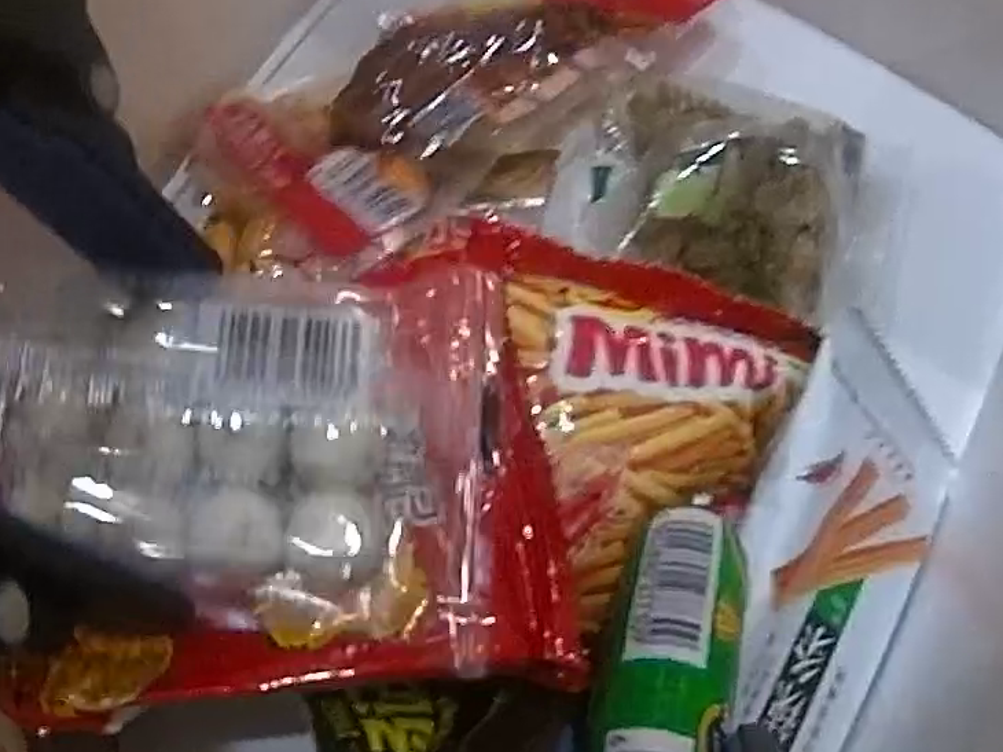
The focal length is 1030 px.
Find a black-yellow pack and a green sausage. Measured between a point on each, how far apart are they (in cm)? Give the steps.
Black-yellow pack: at (393, 727), depth ≈ 15.9 cm
Green sausage: at (668, 679), depth ≈ 13.8 cm
Difference across the image ≈ 4.6 cm
Depth difference = 15.9 - 13.8 = 2.1 cm
Distance = √(difference across the image² + depth difference²) = √(4.6² + 2.1²) = 5.1 cm
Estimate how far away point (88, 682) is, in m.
0.138
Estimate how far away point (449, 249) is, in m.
0.177
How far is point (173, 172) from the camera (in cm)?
21.7
